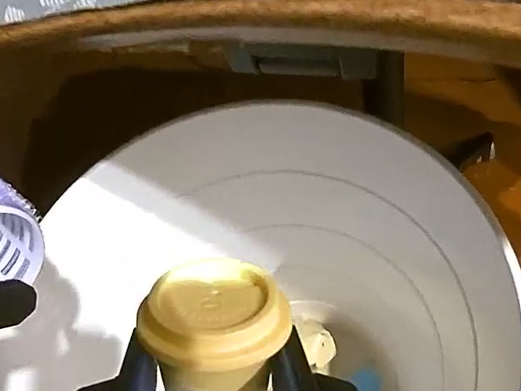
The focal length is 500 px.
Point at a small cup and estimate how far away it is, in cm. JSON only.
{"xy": [214, 323], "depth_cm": 10.2}
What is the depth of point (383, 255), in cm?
29.4
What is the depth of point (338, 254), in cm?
33.0
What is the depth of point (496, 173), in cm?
95.2
